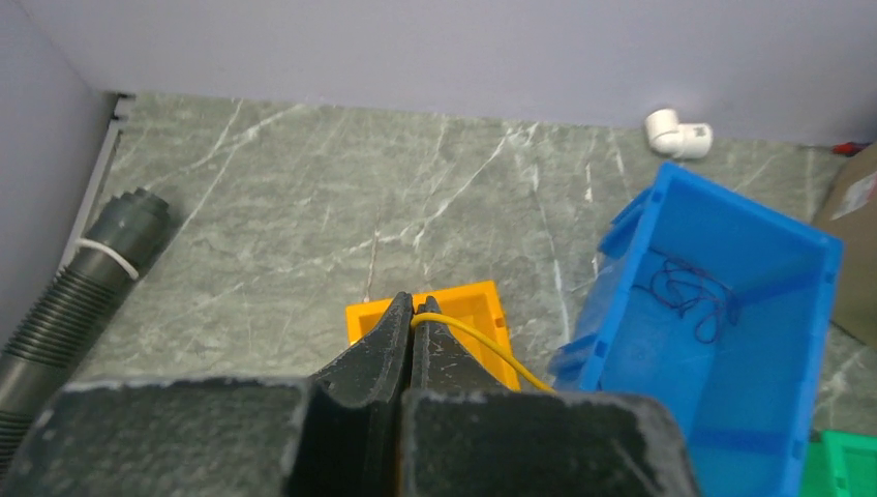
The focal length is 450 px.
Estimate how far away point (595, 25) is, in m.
0.40
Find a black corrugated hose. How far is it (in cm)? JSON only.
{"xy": [123, 242], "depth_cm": 38.4}
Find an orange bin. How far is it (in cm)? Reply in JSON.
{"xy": [470, 304], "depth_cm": 36.8}
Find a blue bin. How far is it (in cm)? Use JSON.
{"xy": [701, 328], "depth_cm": 42.9}
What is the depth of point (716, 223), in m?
0.38
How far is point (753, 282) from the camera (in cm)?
41.3
